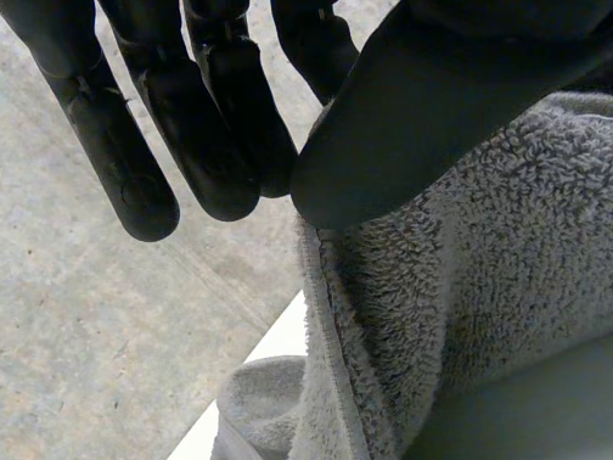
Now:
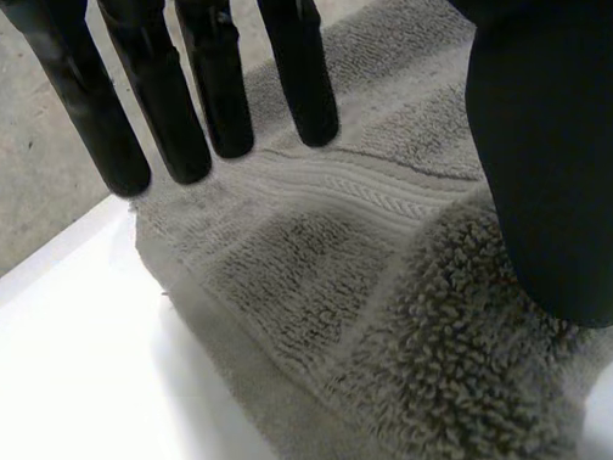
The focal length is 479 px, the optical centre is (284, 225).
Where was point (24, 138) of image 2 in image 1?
[110, 400]
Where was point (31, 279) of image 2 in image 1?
out of view
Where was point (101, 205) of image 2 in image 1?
[183, 441]
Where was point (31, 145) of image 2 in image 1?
[116, 405]
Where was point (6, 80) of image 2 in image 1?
[90, 356]
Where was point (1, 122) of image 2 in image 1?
[90, 393]
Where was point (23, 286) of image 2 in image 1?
out of view
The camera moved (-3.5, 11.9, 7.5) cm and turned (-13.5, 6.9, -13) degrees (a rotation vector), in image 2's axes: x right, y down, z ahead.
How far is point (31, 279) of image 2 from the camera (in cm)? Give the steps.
Same point in image 1: out of view, so can't triangulate
Depth: about 48.4 cm
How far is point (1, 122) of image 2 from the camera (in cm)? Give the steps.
Same point in image 1: (90, 393)
Lens distortion: small
With the camera's turn undone = (90, 393) rotated by (13.5, -6.9, 13) degrees = (8, 227)
Disparity in y = 227 - 122 = 105 px
Pixels from centre = 227 - 225 = 2 px
Depth = (focal length * move down - pixels from centre * move ahead) / disparity = (479 * 11.9 - 2 * 7.5) / 105 = (5700.1 - 15) / 105 = 5685.1 / 105 = 54.1 cm
